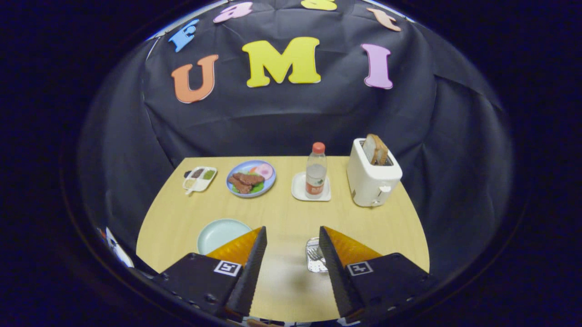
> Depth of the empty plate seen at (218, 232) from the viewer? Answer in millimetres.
378 mm or so.
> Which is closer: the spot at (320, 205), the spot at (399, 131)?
It's the spot at (320, 205).
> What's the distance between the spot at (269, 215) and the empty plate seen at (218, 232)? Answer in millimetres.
I get 186 mm.
